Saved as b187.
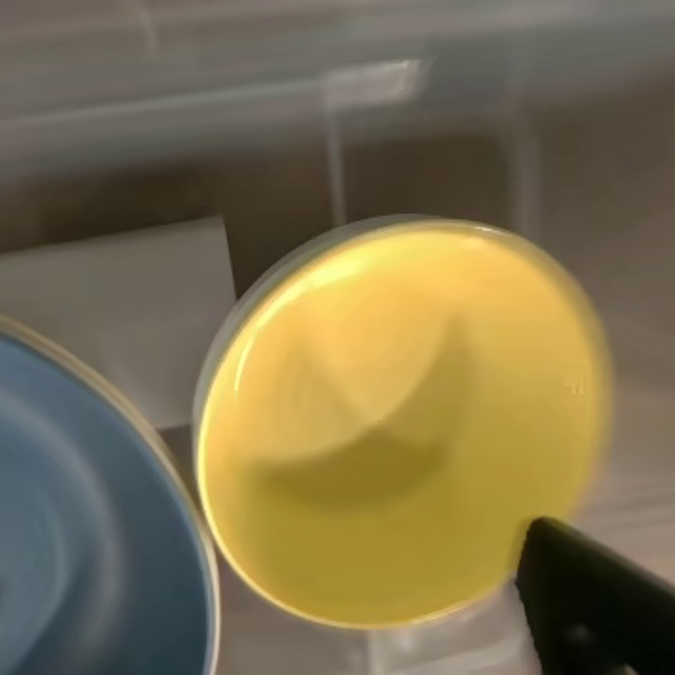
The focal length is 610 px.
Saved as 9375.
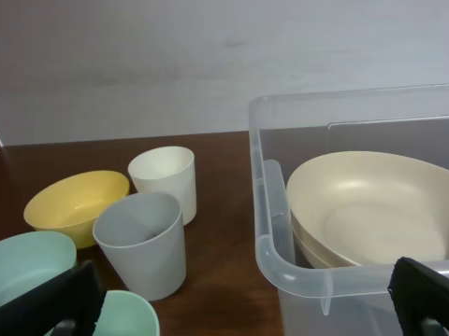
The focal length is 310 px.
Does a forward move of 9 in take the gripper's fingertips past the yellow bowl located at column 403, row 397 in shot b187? Yes
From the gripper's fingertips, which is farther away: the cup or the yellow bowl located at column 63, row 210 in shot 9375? yellow bowl
